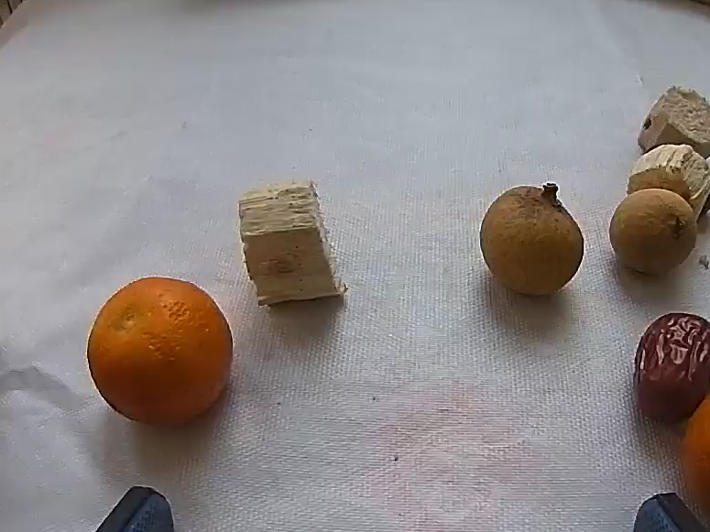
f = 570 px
In a y-up frame laid over the photo, is the y component of the offset vector from the small brown fruit at <529, 235> toward the red date negative or positive?
Answer: negative
Placing cropped thumbnails of the small brown fruit at <529, 235> and the orange at <158, 339> side by side in their original left-to-right order, which would be at the left end, the orange at <158, 339> or the small brown fruit at <529, 235>?
Answer: the orange
Looking from the camera, should the label 'the small brown fruit at <529, 235> is on the right of the red date' be rejected?
Answer: yes
If this shot were printed on clear film and looked at from the front, would the red date appear on the right or left of the orange at <158, 339>?
Answer: right
